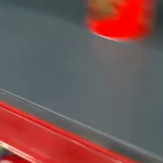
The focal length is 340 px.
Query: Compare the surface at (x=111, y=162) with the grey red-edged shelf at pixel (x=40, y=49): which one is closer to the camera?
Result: I'd say the surface at (x=111, y=162).
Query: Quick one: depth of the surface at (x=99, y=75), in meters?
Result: 0.333 m, roughly.
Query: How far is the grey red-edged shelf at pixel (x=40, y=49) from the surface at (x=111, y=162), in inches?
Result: That's roughly 5.9 in.
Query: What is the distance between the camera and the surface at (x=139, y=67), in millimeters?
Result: Approximately 346 mm.
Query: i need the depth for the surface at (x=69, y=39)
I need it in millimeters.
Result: That's 381 mm.
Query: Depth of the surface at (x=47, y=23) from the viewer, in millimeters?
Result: The camera is 404 mm from the surface at (x=47, y=23).
